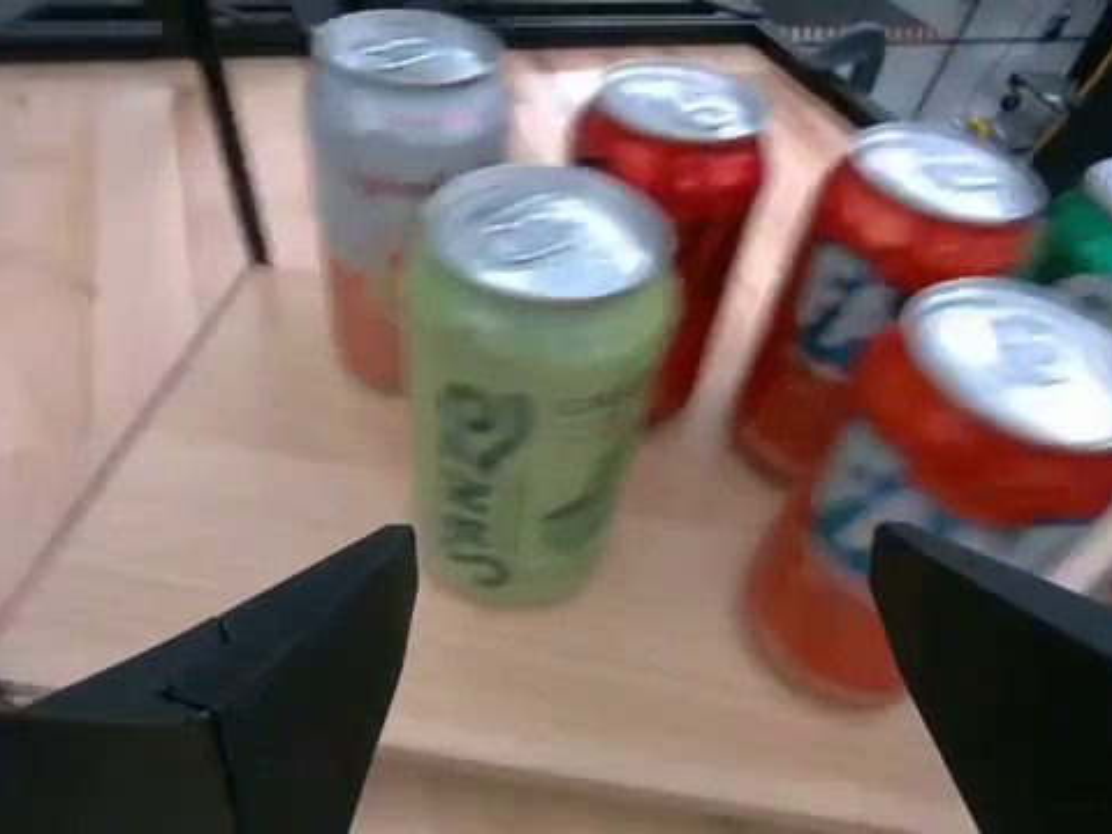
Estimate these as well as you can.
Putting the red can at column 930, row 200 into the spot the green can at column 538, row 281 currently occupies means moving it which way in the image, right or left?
left
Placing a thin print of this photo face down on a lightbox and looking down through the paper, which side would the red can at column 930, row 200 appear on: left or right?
left
